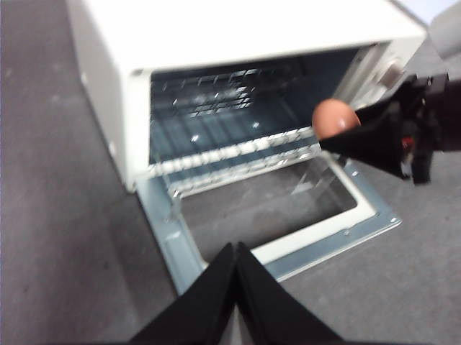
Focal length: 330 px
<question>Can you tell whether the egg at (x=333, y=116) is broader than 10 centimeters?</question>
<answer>no</answer>
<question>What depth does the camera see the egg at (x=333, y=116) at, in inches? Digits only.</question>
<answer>14.3</answer>
